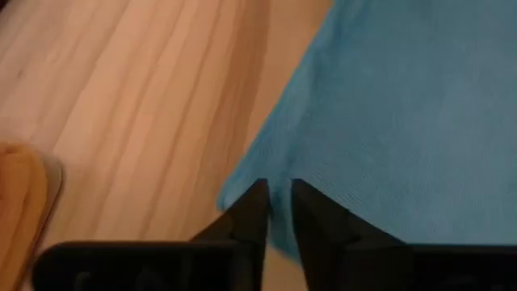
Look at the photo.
1. How far is the blue cloth at (390,128) in front of your fingers, counting only the gripper's forward direction?
0.059 metres.
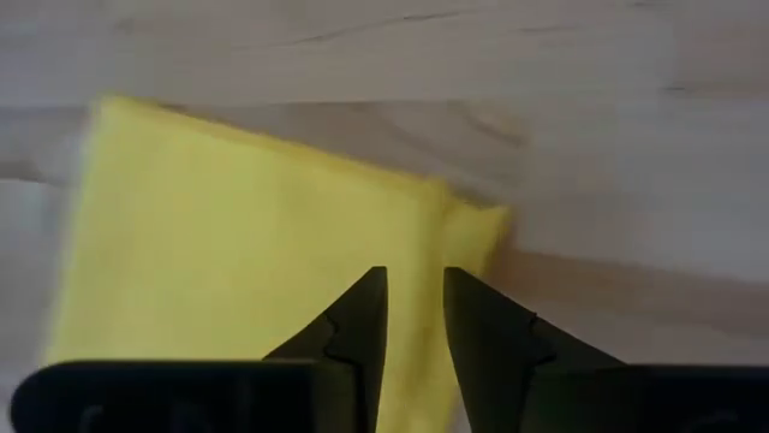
2. How far is the yellow towel at (236,223) in front of your fingers, counting only the gripper's forward direction?
0.054 metres.
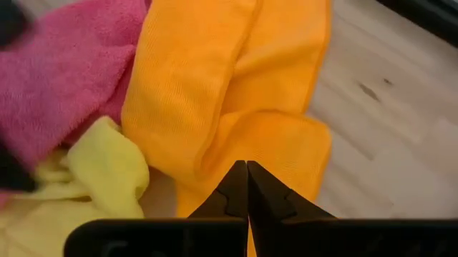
3. How far is the orange towel at (231,53) in front of your fingers, counting only the gripper's forward direction?
0.152 metres.
